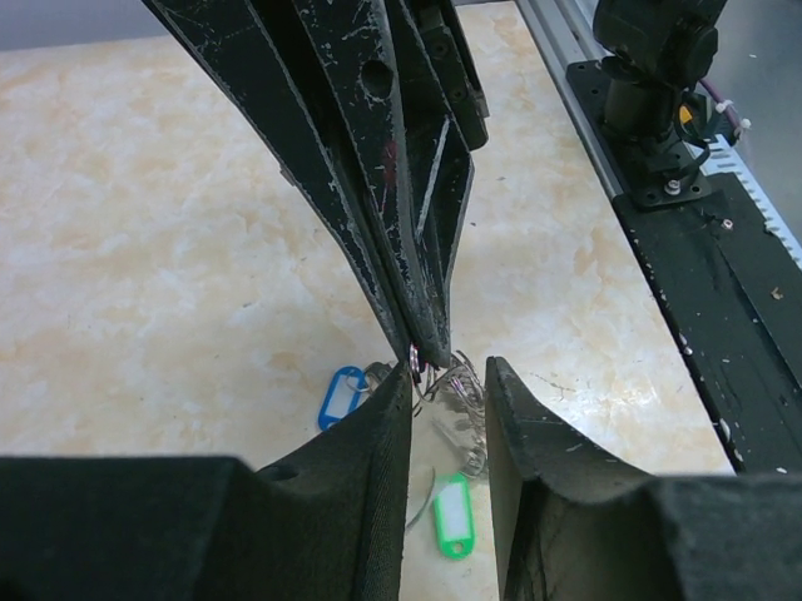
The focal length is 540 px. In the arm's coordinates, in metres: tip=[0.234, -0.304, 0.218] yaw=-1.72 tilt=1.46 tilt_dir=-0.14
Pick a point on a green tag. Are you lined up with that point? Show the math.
Green tag: pixel (455, 526)
Spot straight below the gripper: (464, 523)
Offset right in the image ~ -0.006 m
Offset up in the image ~ -0.002 m
Image right, in the arm's axes = (cos(yaw), sin(yaw)) = (cos(-1.72), sin(-1.72)) = (-0.149, -0.989)
Image up, in the arm's axes = (-sin(yaw), cos(yaw)) = (0.989, -0.149)
Move = offset right * image right + offset up * image up = -0.006 * (-0.149, -0.989) + (-0.002) * (0.989, -0.149) = (-0.001, 0.006) m
New position = tip + move = (0.234, -0.304) + (-0.001, 0.006) = (0.233, -0.298) m
Distance to move = sqrt((-0.001)**2 + 0.006**2) = 0.006 m
Lined up (within 0.02 m)? 0.006 < 0.02, so yes
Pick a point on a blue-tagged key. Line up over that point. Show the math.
Blue-tagged key: pixel (347, 387)
Spot straight below the gripper: (464, 523)
Offset right in the image ~ -0.079 m
Offset up in the image ~ 0.088 m
Image right, in the arm's axes = (cos(yaw), sin(yaw)) = (cos(-1.72), sin(-1.72)) = (-0.149, -0.989)
Image up, in the arm's axes = (-sin(yaw), cos(yaw)) = (0.989, -0.149)
Move = offset right * image right + offset up * image up = -0.079 * (-0.149, -0.989) + 0.088 * (0.989, -0.149) = (0.099, 0.065) m
New position = tip + move = (0.234, -0.304) + (0.099, 0.065) = (0.333, -0.239) m
Distance to move = sqrt(0.099**2 + 0.065**2) = 0.118 m
Lined up already (within 0.02 m)? 0.118 >= 0.02, so no
